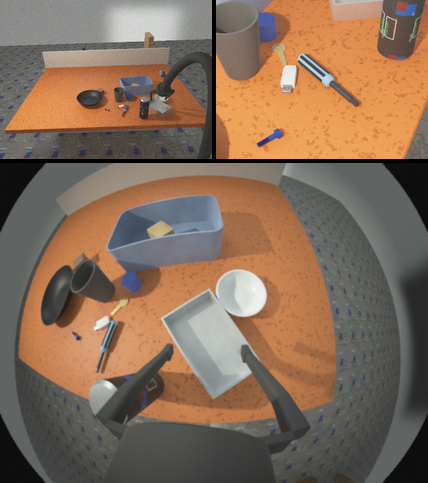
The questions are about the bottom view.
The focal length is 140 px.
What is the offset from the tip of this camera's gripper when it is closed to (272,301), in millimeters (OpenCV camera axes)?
(124, -74, 102)

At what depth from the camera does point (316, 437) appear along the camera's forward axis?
0.92 m

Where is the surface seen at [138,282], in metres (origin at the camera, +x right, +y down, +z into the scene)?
(-0.148, -0.079, 0.248)

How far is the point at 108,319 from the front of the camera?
23.9 centimetres

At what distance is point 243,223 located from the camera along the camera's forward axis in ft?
1.03

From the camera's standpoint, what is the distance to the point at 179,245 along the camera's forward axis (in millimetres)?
222

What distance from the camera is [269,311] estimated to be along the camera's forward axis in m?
0.26

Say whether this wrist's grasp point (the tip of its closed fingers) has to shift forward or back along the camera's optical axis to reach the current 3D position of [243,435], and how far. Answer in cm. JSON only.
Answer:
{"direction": "back", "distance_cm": 12.5}

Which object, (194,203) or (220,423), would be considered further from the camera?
(220,423)

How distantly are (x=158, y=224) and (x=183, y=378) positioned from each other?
30.5 cm

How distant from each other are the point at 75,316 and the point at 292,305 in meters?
0.51

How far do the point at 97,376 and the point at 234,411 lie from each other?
11.29 inches

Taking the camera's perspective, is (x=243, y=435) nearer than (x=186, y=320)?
Yes

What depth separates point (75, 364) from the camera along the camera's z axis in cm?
22.0

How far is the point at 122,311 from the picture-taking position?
25.2 cm

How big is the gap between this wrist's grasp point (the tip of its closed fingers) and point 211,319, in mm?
93

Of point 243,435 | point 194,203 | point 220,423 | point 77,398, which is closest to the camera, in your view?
point 243,435

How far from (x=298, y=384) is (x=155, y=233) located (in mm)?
407

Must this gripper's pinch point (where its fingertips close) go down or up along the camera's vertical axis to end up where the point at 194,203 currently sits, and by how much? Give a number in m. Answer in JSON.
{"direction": "up", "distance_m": 0.306}

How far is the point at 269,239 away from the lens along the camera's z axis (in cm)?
30.5

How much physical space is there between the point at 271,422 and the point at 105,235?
1.59 m

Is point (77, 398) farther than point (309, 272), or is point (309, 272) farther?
point (77, 398)

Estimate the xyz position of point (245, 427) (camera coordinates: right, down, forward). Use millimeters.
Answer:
(268, 882, 975)

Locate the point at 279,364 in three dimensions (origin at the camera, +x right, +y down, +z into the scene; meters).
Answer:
(0.122, 0.076, 0.241)

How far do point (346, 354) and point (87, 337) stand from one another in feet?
6.72

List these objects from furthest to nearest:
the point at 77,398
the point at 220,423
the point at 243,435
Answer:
the point at 77,398 > the point at 220,423 > the point at 243,435

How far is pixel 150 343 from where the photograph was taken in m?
0.24
